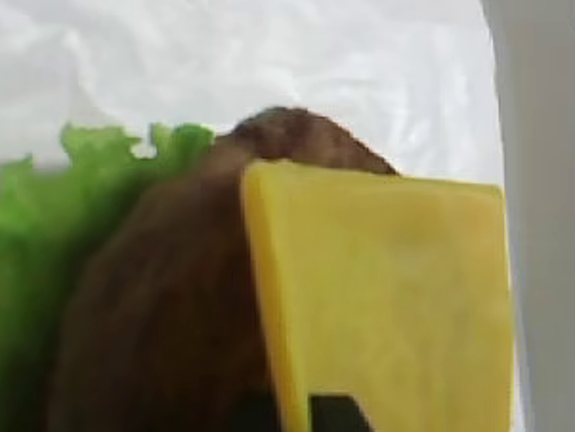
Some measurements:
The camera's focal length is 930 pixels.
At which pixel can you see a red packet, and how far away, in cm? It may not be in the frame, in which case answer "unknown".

unknown

i need the depth for the spot at (484, 106)

Roughly 25.8 cm

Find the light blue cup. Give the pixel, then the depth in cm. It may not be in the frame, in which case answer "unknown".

unknown

What is the distance between the camera and the spot at (241, 270)?

Roughly 13.1 cm

what is distance of the dark brown round meat patty at pixel (161, 369) to the camera
It may not be in the frame, in which case answer "unknown".

Roughly 11.9 cm

